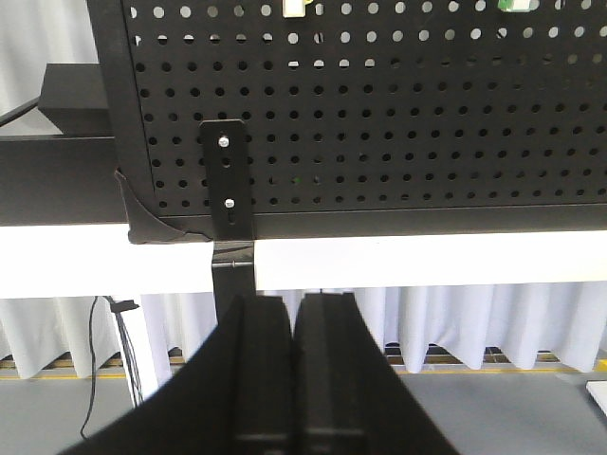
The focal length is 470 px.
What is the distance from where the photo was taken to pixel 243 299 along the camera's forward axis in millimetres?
107

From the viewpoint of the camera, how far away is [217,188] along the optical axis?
1.103 ft

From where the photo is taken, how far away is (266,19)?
0.943 feet

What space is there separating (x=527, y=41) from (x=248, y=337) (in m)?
0.29

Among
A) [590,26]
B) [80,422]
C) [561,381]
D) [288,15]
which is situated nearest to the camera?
[288,15]

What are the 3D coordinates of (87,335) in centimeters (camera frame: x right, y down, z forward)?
(-54.7, 33.9, 126.6)

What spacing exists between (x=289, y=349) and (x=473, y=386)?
4.511 ft

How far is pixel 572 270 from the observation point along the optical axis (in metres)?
0.36

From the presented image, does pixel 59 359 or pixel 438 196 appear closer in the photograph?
pixel 438 196

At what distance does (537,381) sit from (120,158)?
1.35 metres

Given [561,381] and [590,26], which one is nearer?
[590,26]

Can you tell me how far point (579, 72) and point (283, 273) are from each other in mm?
243

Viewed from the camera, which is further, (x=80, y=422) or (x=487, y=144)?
(x=80, y=422)

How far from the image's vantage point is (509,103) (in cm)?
31.7

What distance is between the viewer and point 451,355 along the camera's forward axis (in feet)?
4.55

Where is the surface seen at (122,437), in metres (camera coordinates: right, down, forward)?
(-0.022, 0.029, 0.060)

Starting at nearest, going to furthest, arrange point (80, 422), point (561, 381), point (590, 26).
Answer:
point (590, 26) → point (80, 422) → point (561, 381)

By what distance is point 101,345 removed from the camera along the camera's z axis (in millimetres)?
1297

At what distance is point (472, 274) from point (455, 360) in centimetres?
114.2

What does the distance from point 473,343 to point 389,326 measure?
22.5 centimetres

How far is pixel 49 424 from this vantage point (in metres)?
1.18

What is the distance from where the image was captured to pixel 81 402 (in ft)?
4.06

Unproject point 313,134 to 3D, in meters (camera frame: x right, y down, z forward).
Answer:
(0.015, -0.052, 0.327)
